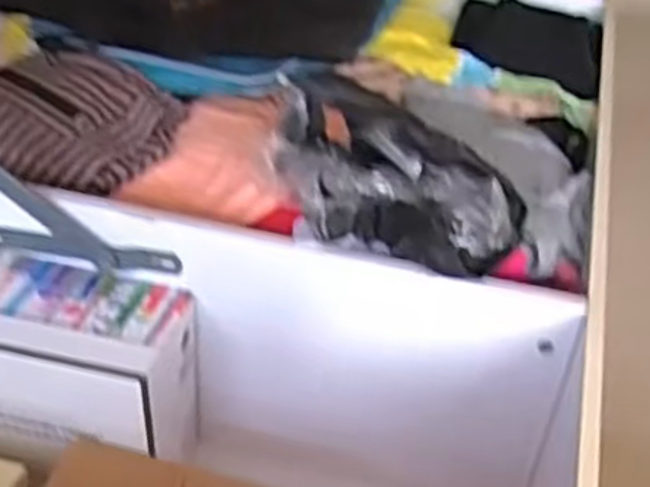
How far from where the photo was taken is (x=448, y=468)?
971 mm

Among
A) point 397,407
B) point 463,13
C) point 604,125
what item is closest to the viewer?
point 397,407

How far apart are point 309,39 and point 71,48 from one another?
378 mm

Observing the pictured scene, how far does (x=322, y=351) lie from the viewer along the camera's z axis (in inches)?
37.49

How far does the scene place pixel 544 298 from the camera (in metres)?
0.822

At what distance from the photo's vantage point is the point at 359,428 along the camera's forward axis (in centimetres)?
99.5

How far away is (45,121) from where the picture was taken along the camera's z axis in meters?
1.015

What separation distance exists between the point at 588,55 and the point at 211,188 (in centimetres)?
58.5

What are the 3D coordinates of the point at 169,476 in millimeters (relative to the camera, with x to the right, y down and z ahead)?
(-147, 221, 831)

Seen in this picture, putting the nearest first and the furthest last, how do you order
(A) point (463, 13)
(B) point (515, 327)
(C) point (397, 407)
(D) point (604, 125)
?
(B) point (515, 327) → (C) point (397, 407) → (D) point (604, 125) → (A) point (463, 13)

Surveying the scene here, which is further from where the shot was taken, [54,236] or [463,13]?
[463,13]

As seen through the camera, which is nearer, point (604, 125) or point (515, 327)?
point (515, 327)

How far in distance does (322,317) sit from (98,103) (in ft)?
1.219

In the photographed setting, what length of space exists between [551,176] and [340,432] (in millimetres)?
371

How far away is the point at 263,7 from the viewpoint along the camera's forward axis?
1.397 m

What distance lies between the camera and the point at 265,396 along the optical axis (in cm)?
100.5

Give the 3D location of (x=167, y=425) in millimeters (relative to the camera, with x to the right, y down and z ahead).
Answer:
(-160, 187, 904)

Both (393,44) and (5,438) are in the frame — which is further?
(393,44)

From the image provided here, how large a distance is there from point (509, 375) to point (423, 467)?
17.3 cm

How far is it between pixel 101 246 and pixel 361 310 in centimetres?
26.5

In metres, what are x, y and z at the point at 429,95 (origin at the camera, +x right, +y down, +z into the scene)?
(0.136, -0.188, 1.176)

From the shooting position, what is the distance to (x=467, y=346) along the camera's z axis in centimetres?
88.1

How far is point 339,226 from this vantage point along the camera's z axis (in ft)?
2.731
